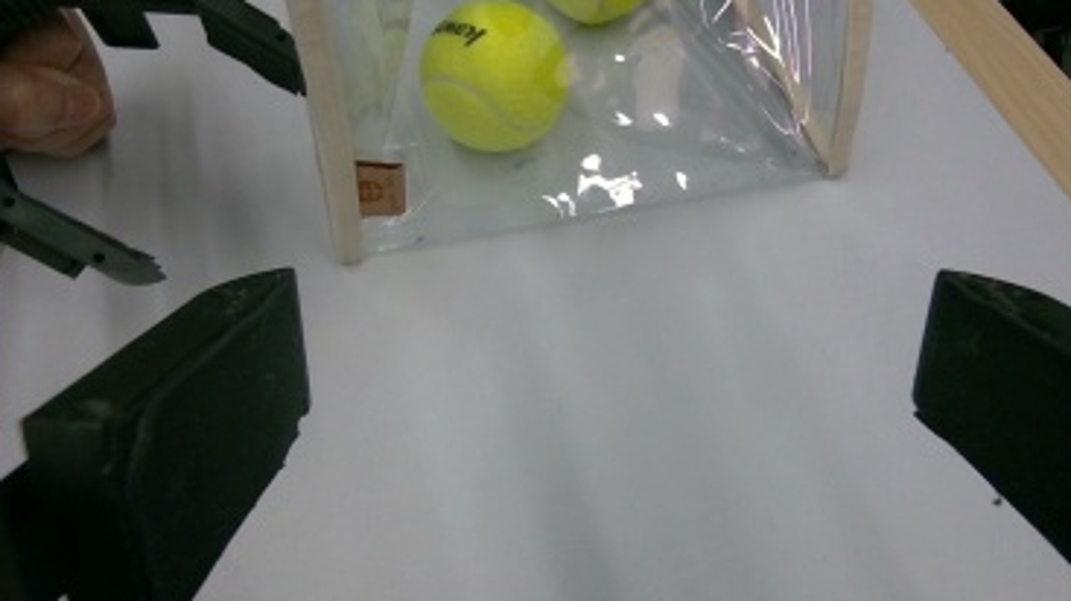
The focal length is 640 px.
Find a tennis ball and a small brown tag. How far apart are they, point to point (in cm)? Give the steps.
Tennis ball: pixel (494, 53), depth ≈ 25.6 cm
Small brown tag: pixel (383, 182), depth ≈ 23.8 cm
Difference across the image ≈ 6.7 cm
Depth difference = 25.6 - 23.8 = 1.8 cm
Straight-line distance = sqrt(difference across the image^2 + depth difference^2) = sqrt(6.7^2 + 1.8^2) = 6.9 cm
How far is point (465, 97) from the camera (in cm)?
26.2
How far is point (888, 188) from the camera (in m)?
0.327
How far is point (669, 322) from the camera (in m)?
0.277
